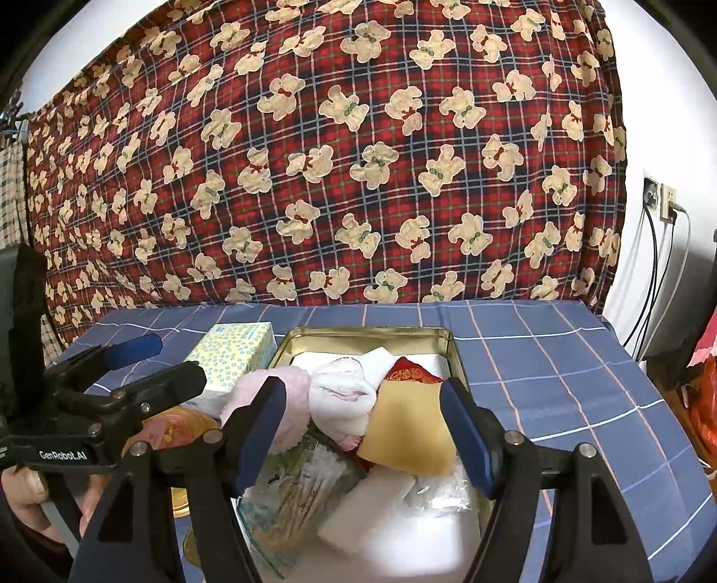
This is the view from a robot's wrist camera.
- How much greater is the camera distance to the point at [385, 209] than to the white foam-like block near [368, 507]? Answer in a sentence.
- The point at [385, 209] is more remote from the camera than the white foam-like block near [368, 507] by 249 millimetres.
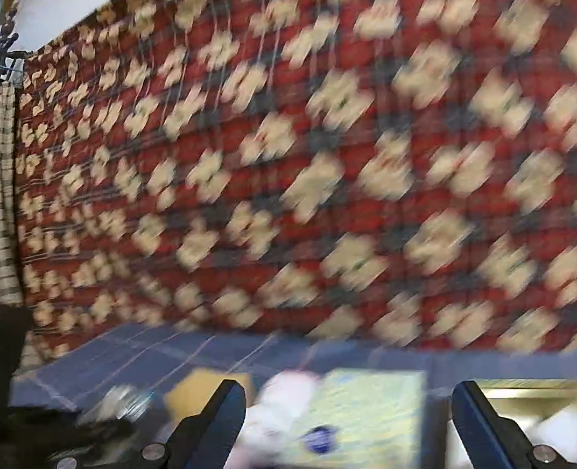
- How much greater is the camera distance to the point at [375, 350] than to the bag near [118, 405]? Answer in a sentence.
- The point at [375, 350] is more remote from the camera than the bag near [118, 405] by 191 millimetres.
